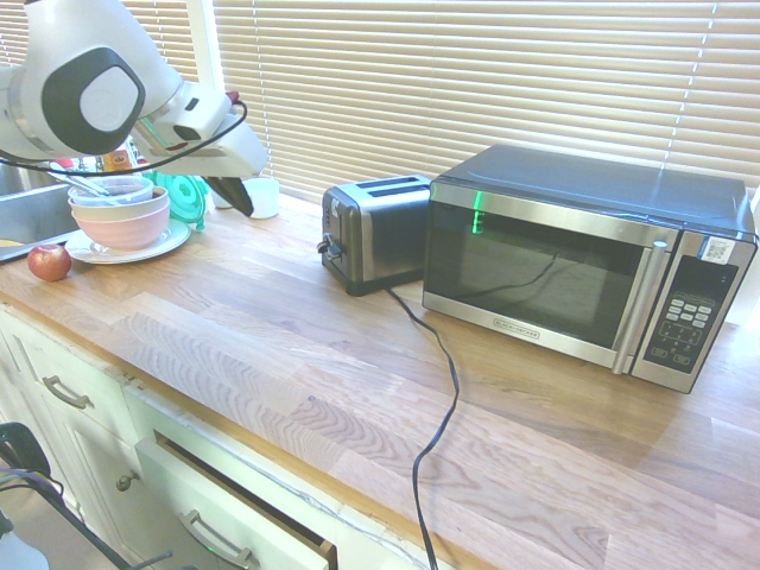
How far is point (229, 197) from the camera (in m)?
0.700
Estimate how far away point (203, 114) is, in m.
0.542
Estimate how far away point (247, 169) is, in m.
0.600
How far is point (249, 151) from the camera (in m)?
0.587
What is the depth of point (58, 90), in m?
0.431
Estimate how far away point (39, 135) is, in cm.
45.4
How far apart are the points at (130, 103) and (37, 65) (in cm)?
7.9
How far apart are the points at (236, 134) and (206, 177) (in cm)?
12.9
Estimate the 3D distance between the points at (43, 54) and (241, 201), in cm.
30.0
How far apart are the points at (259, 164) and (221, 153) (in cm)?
4.8
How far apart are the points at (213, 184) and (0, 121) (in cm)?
25.6
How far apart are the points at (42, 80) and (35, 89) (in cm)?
1.1
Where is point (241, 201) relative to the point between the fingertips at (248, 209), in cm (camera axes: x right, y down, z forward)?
-0.2, -0.7, -3.3
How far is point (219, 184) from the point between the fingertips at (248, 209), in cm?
7.1
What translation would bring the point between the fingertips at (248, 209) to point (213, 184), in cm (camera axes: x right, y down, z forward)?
-3.6, -2.7, -5.5
